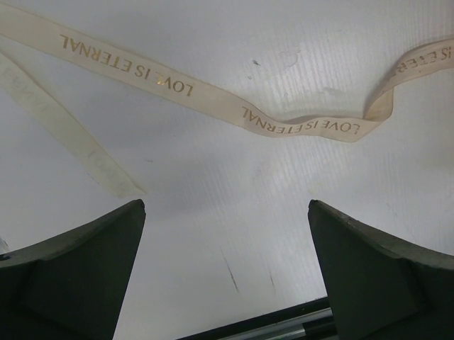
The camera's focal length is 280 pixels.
- The gripper must shift which way to line up with the cream ribbon @ [24, 27], left or right?
= left
- how far in front of the tool tip is the cream ribbon @ [24, 27], along the approach
Give it in millimeters.
= 148
